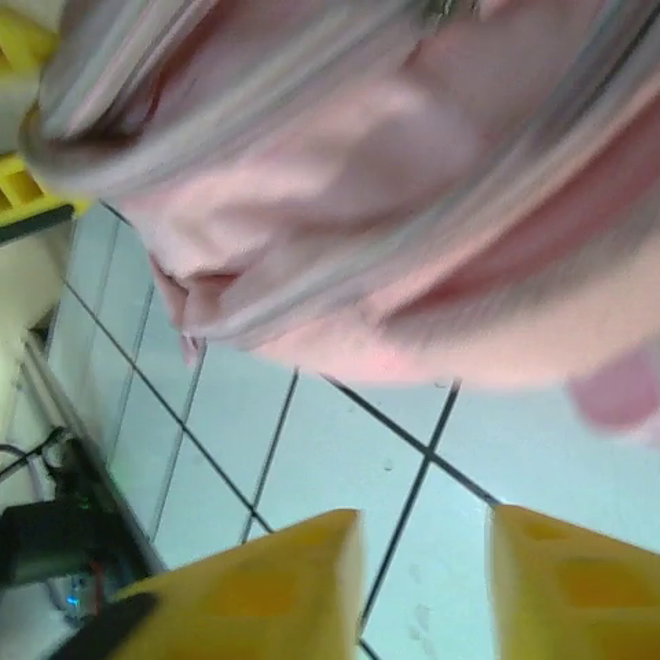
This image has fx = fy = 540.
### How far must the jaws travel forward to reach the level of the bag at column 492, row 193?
Moving straight along its axis, the tool tip reaches the level of the bag at column 492, row 193 after 2.2 inches.

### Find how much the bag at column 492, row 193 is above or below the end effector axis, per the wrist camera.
The vertical component of the bag at column 492, row 193's offset from the gripper axis, in the wrist image, is 1.8 inches up.

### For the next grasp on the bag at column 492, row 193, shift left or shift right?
From the hand's current position, the bag at column 492, row 193 is to the right.

